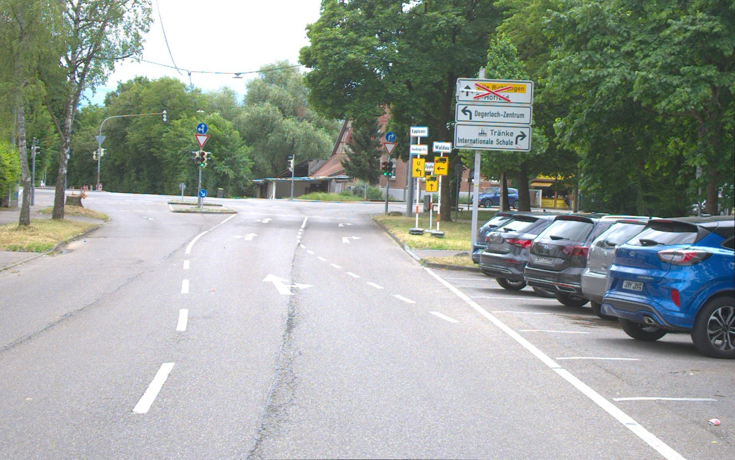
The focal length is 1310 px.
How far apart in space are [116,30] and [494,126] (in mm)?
18600

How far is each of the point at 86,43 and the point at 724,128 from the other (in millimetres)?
23437

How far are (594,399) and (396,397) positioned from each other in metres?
1.54

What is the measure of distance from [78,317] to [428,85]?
149ft

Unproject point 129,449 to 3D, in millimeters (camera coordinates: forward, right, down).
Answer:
(8270, -1486, 1404)

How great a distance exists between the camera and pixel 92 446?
331 inches

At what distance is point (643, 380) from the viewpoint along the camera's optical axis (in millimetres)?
11501

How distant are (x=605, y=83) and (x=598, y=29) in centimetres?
288

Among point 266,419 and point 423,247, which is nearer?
point 266,419

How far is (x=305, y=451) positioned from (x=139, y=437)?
119 centimetres

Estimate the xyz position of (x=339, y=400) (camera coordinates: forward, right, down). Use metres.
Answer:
(10.21, -0.20, 1.35)

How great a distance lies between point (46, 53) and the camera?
123 feet

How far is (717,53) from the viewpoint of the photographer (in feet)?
87.4

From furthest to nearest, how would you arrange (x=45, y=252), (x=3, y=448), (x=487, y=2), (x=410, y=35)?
(x=487, y=2)
(x=410, y=35)
(x=45, y=252)
(x=3, y=448)

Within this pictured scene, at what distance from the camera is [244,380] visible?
1141 cm

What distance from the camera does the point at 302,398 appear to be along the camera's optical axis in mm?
10324

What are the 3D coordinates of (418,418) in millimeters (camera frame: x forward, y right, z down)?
(9430, 383, 1375)

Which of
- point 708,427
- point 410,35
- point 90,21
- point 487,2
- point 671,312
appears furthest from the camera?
point 487,2

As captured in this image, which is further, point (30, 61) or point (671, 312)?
point (30, 61)

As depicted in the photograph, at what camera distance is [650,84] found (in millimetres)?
25907

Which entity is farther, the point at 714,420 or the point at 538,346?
the point at 538,346

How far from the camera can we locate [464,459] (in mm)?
7922

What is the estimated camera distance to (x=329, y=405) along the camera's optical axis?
32.8 feet
